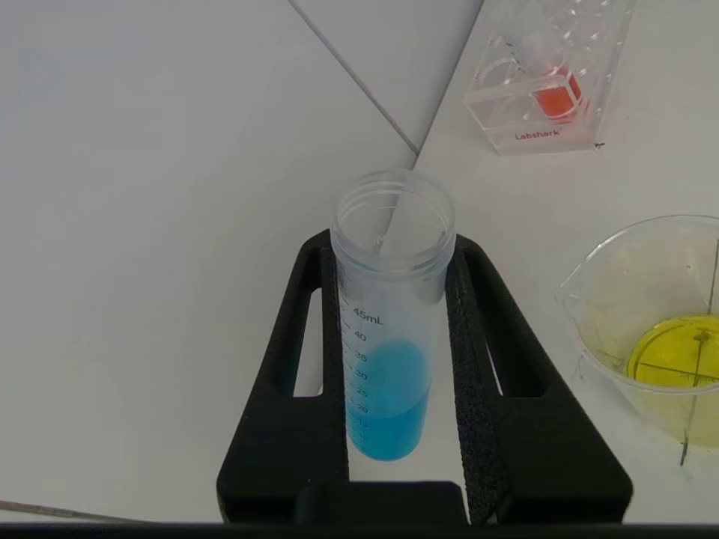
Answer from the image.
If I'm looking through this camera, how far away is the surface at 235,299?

37.0 centimeters.

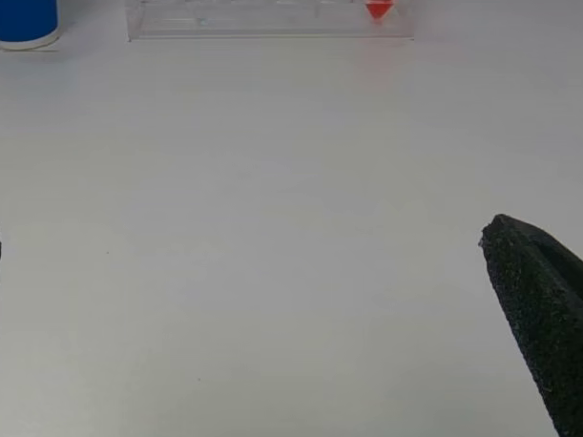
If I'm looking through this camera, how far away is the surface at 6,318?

26.9 centimeters.

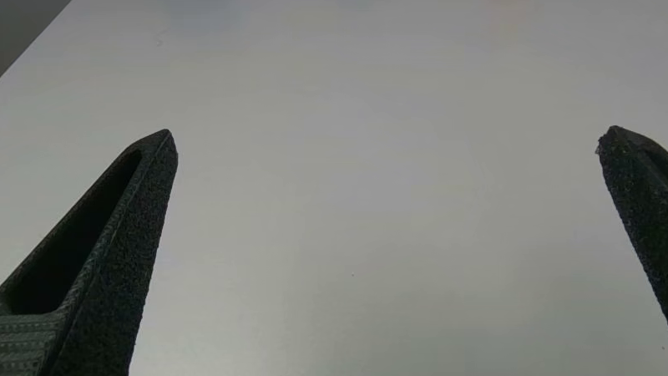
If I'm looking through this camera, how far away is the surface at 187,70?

39.9 centimeters.

